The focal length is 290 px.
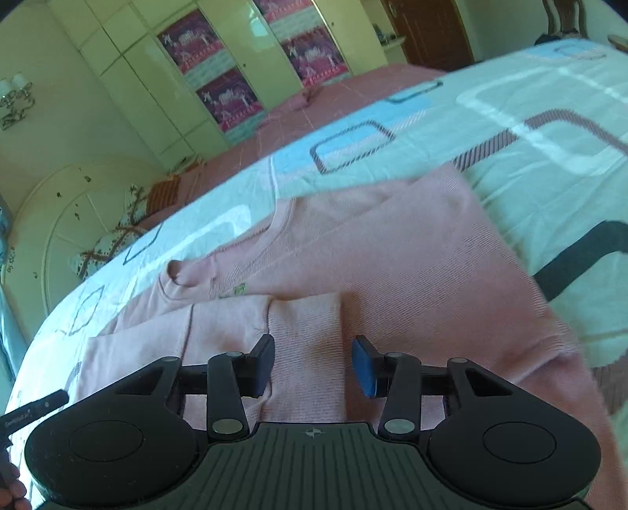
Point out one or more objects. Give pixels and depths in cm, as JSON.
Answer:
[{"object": "sweatshirt", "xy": [392, 258], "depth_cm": 20.5}, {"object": "ribbed sleeve cuff", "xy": [306, 334], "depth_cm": 18.2}]

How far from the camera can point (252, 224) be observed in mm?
336

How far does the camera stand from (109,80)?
1559 millimetres

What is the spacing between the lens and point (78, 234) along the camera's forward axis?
3.672 ft

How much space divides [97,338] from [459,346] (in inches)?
17.87

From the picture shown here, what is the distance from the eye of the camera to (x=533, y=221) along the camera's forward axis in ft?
0.556

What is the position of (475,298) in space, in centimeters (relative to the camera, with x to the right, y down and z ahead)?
(9.6, 1.6, 15.5)

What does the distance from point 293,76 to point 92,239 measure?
183.2cm

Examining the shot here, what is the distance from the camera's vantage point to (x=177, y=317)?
0.269m

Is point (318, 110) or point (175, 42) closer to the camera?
point (318, 110)

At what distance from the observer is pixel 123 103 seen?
1.743m

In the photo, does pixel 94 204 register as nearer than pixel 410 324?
No

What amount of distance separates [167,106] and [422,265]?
2.499 metres

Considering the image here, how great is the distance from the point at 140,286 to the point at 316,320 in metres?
0.332

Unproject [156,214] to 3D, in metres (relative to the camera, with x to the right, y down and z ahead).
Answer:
(-0.873, -0.318, 1.445)

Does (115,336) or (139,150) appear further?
(139,150)

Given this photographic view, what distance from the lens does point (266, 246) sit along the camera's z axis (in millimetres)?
283

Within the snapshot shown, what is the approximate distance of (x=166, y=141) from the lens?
2.087 meters
